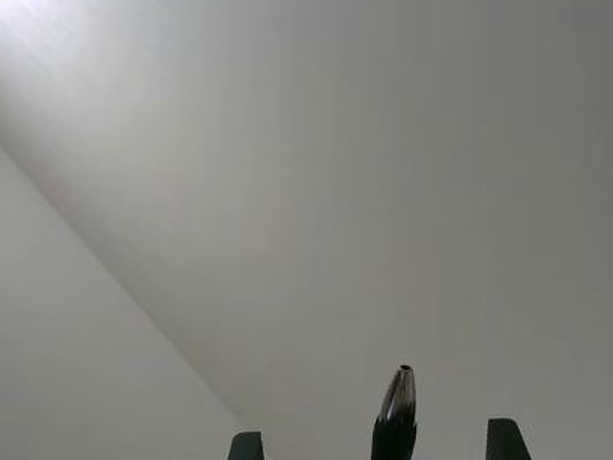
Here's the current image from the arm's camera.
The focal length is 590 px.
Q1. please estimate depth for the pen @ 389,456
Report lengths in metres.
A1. 0.156 m

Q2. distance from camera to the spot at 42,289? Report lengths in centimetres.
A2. 86.9 cm

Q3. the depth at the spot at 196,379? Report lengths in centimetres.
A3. 89.6 cm

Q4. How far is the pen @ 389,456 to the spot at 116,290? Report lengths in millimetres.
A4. 814 mm

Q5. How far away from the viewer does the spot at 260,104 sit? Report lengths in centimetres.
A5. 51.1 cm

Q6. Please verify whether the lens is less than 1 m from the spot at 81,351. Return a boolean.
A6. true

